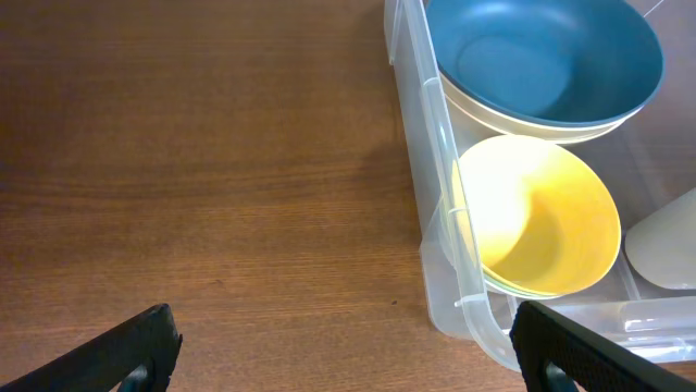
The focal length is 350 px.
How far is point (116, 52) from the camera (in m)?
0.379
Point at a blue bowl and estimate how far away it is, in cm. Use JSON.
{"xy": [557, 60], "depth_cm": 36.2}
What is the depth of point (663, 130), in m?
0.366
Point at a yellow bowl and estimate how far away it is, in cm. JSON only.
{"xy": [539, 203], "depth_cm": 29.9}
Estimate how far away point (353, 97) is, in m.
0.367
